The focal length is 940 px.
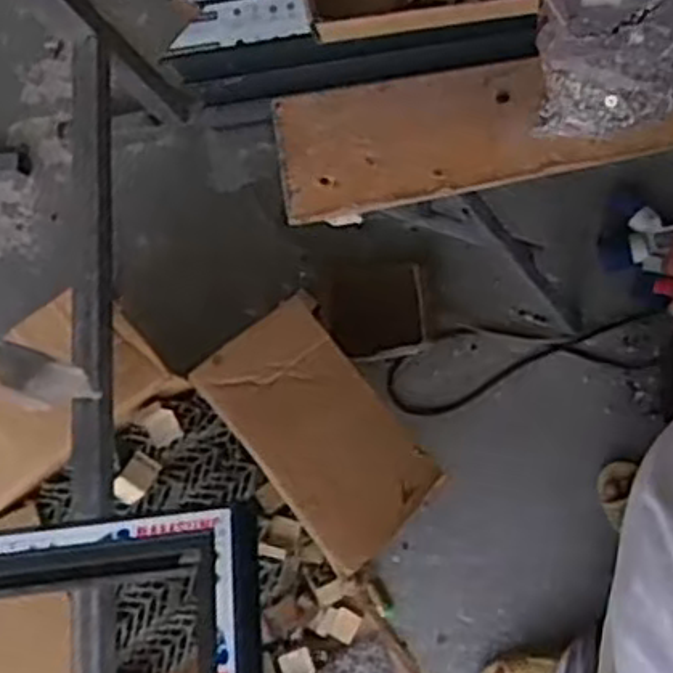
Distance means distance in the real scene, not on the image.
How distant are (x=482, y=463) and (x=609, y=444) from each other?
0.640ft

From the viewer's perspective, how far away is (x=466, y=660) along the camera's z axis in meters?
1.407

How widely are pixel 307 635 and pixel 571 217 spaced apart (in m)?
0.708

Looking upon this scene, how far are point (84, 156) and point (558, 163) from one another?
0.812m

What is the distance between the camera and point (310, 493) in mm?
1243

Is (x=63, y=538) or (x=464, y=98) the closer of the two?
(x=63, y=538)

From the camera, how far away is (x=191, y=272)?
5.314 ft

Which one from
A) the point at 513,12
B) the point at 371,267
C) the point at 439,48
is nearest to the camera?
the point at 513,12

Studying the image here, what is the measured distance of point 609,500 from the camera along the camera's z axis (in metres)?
1.368

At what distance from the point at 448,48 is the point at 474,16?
0.268ft

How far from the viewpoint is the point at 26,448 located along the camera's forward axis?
1301 millimetres

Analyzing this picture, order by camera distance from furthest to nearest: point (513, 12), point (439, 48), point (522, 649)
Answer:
point (522, 649) → point (439, 48) → point (513, 12)

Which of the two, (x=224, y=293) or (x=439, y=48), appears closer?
(x=439, y=48)

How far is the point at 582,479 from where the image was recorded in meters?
1.431

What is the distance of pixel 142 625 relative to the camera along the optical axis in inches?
51.39

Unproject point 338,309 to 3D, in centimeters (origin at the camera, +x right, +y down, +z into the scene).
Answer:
(0.5, -4.6, 155.7)

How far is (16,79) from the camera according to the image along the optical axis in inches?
64.53

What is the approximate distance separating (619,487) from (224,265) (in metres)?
0.727

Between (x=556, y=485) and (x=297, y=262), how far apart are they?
540 mm

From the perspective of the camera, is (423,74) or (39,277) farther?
(39,277)

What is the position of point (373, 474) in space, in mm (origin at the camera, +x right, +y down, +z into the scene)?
(51, 175, 1256)

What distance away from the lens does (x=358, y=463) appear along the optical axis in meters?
1.257

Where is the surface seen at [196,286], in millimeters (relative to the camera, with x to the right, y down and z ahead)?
(-230, -87, 1629)
